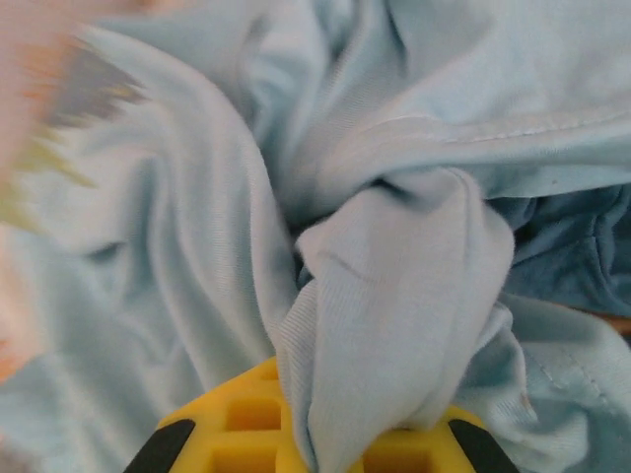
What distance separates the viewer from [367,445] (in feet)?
0.183

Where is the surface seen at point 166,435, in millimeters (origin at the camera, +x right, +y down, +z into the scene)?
(-24, 31, 59)

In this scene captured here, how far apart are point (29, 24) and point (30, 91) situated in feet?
0.116

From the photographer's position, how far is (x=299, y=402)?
0.061 meters

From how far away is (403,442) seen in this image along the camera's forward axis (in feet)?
0.189

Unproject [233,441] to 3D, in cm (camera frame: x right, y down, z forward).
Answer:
(-1.3, 3.2, 5.8)

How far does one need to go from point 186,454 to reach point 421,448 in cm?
3.4

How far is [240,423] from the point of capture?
6.9cm

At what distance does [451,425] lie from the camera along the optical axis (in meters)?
0.061

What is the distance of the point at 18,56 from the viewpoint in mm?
200

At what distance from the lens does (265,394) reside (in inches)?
2.82

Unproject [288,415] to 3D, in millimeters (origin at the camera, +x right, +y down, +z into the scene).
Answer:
(-5, 31, 64)

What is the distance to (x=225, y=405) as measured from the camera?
68 millimetres

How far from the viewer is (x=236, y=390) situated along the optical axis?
7.3cm
